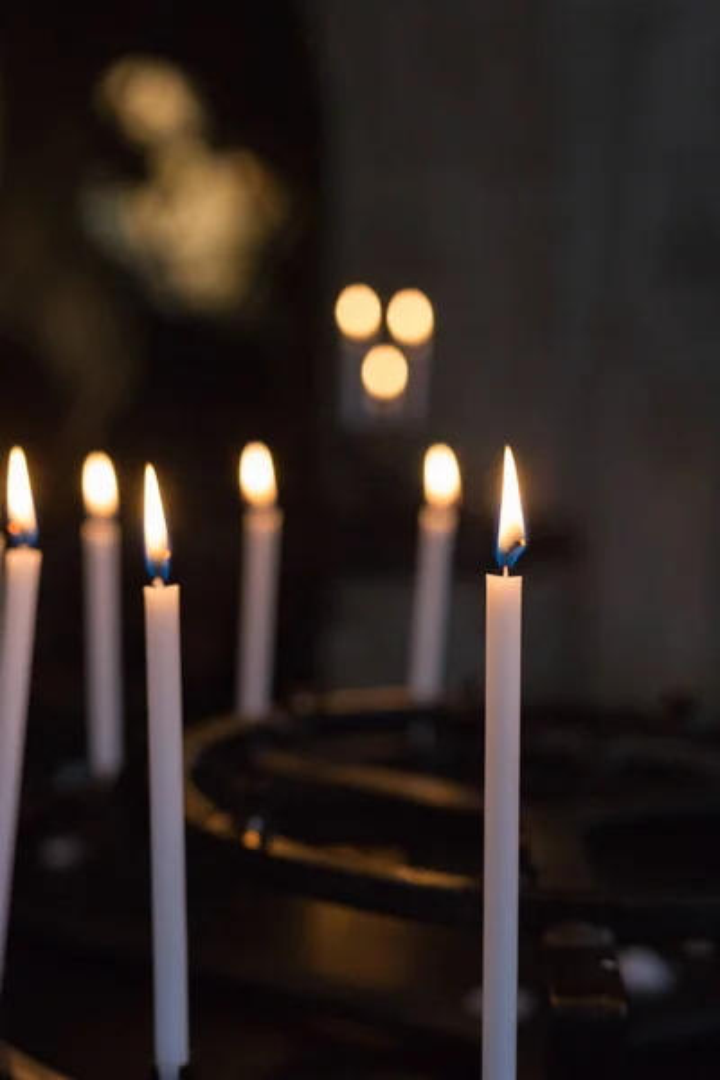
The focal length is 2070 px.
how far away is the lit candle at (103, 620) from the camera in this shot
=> Its depth is about 106.2 cm.
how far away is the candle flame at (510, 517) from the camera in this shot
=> Its depth is about 76.0 cm.
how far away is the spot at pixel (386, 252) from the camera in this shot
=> Its depth is about 156.5 cm.
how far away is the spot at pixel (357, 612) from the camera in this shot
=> Its depth is about 156.8 cm.
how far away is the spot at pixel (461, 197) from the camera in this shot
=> Its depth is about 157.4 cm.
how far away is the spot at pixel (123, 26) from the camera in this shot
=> Its depth is about 138.4 cm.
